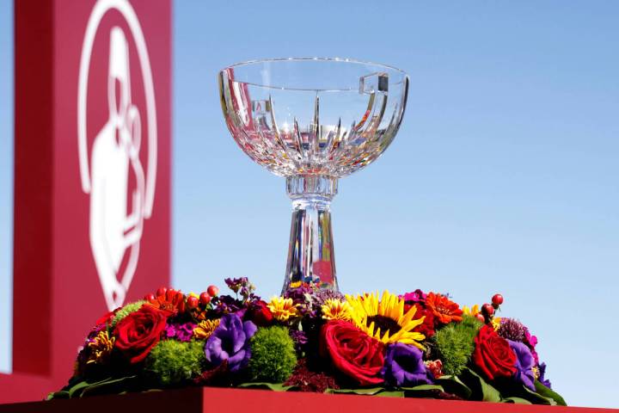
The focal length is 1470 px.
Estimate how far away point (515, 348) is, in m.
1.608
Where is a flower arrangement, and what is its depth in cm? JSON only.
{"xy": [315, 347], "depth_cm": 151.9}
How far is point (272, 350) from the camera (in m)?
1.473
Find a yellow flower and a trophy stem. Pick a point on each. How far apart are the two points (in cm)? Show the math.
Yellow flower: pixel (386, 318), depth ≈ 157.0 cm
Trophy stem: pixel (311, 232), depth ≈ 164.4 cm
Difference across the image ≈ 12.0 cm
Depth difference = 164.4 − 157.0 = 7.4 cm
Distance = √(difference across the image² + depth difference²) = √(12.0² + 7.4²) = 14.1 cm
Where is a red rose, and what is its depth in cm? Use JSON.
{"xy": [352, 352], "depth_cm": 148.7}
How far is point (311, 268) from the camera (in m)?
1.635
